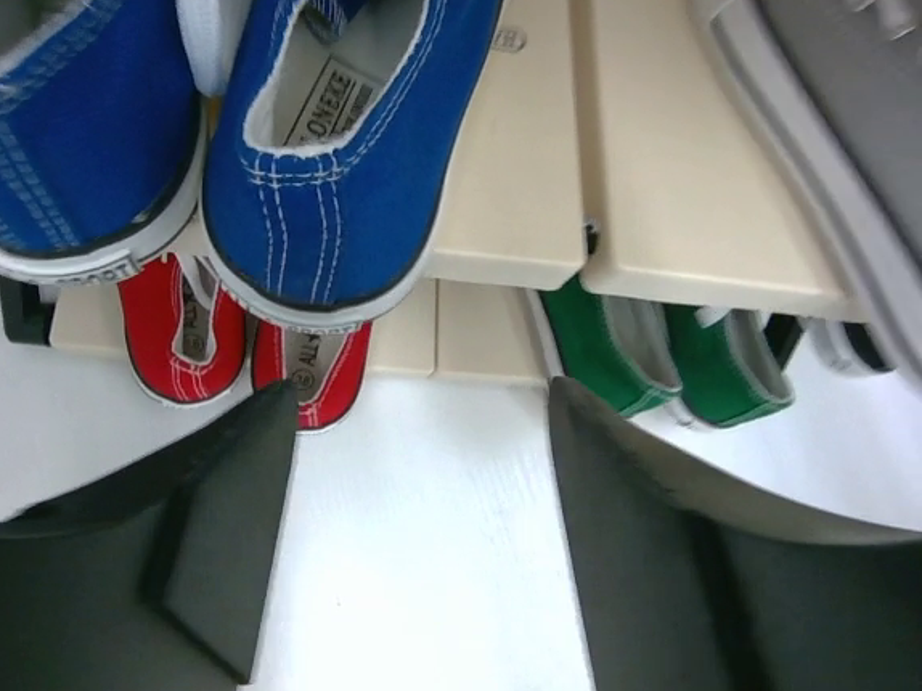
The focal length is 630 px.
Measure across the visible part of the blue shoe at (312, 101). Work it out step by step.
Physical size ≈ 5.8 cm
Edges: (232, 79), (453, 142)
Size in pixels = √((453 - 232)² + (142 - 79)²) = 230 px
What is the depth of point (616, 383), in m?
0.367
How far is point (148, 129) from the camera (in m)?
0.144
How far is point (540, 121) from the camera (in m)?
0.223
